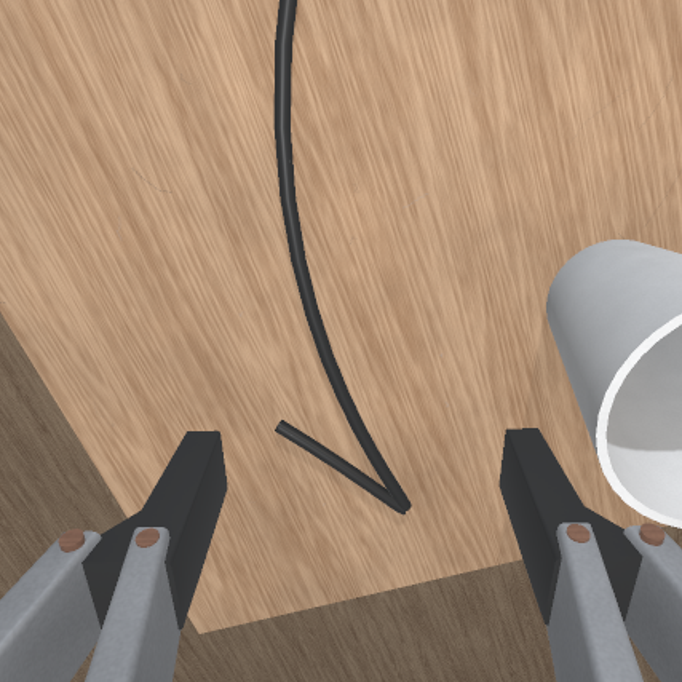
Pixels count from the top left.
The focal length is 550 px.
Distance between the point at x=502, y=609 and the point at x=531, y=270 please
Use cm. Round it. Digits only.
161
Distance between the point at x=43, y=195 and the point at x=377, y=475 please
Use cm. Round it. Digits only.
21
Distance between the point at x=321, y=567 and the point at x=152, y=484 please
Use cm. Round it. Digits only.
11
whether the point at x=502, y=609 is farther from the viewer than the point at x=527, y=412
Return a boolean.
true
